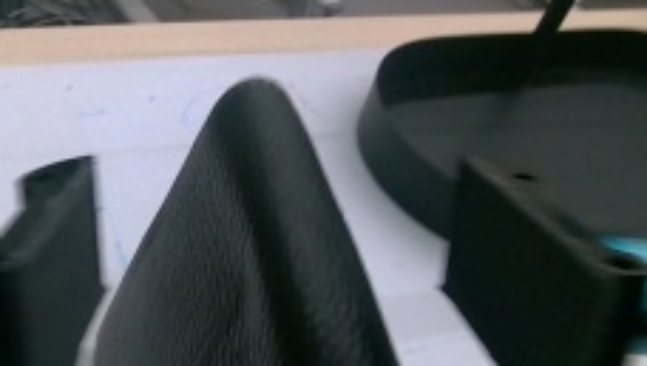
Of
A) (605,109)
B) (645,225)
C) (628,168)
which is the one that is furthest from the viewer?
(605,109)

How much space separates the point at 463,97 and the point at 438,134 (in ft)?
0.159

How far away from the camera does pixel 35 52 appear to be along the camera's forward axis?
34.4 cm

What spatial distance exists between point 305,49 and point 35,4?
1.372 m

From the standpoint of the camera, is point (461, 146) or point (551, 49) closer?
point (461, 146)

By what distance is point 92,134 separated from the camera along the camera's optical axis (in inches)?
11.00

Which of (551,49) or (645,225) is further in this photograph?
(551,49)

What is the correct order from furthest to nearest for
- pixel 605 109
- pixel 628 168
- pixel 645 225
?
1. pixel 605 109
2. pixel 628 168
3. pixel 645 225

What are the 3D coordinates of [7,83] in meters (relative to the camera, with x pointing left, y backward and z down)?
(0.160, -0.291, -0.051)

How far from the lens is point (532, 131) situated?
378mm

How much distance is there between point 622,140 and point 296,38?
0.211m

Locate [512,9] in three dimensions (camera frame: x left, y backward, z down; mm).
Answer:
(-638, -2277, -598)

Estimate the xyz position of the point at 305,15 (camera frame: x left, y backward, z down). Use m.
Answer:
(0.043, -1.284, -0.344)

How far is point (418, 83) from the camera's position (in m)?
0.379

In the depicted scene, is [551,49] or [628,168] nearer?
[628,168]

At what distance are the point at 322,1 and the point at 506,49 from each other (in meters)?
1.444

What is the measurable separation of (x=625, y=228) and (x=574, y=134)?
7.9cm

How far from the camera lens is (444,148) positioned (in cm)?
34.2

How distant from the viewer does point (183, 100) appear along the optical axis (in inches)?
12.53

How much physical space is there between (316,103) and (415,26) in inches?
6.95

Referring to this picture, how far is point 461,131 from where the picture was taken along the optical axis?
0.358 metres

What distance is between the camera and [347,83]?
0.372 meters

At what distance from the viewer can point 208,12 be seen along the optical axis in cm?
172.1
